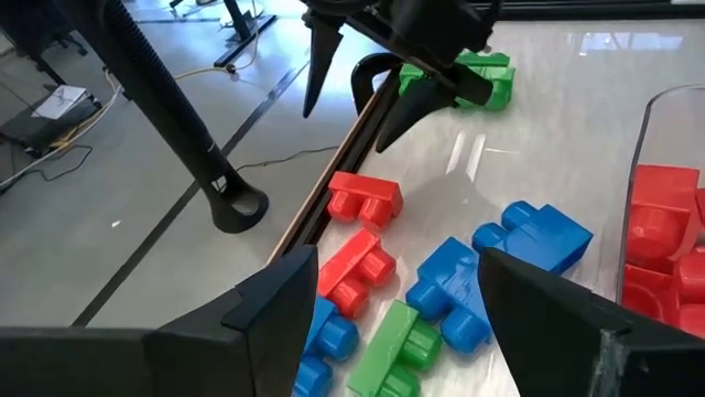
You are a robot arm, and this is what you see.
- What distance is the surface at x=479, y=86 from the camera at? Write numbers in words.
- twenty-nine centimetres
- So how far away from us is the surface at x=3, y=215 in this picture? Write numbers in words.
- two hundred centimetres
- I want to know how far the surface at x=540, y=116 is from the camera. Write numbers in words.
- thirty-seven centimetres
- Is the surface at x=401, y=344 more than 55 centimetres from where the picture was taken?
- no
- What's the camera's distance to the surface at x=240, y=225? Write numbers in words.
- one hundred forty-nine centimetres
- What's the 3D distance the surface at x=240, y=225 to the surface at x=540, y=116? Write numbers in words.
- one hundred thirty-two centimetres
